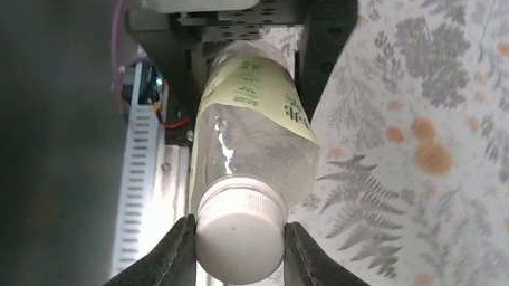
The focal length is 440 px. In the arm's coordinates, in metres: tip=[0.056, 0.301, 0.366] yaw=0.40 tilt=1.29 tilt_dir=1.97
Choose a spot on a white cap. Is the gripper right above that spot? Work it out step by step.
White cap: at (239, 230)
Spot straight below the gripper: (242, 229)
Error right in the image ≈ -0.001 m
Error up in the image ≈ -0.005 m
Image right, in the arm's axes = (cos(yaw), sin(yaw)) = (cos(0.40), sin(0.40)) = (0.921, 0.389)
Image up, in the arm's axes = (-sin(yaw), cos(yaw)) = (-0.389, 0.921)
Move = error right × image right + error up × image up = -0.001 × (0.921, 0.389) + (-0.005) × (-0.389, 0.921) = (0.001, -0.005) m
Goal = tip + move = (0.056, 0.301) + (0.001, -0.005) = (0.057, 0.296) m
Distance to move = √(0.001² + (-0.005)²) = 0.005 m
Lined up (within 0.02 m)? 0.005 < 0.02, so yes
